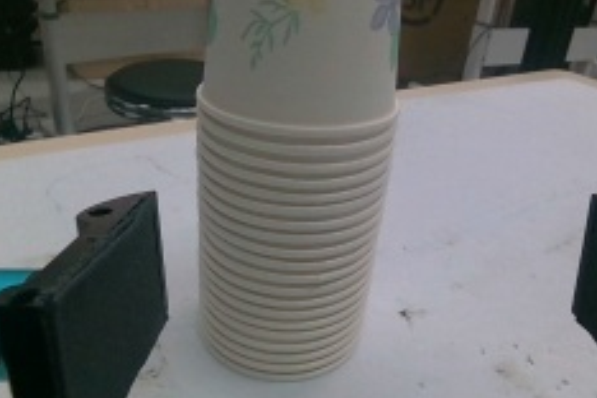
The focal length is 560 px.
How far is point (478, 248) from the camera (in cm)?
32.0
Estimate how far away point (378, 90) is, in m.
0.178
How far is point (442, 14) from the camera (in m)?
2.611
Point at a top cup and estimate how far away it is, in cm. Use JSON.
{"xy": [304, 19], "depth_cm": 15.7}
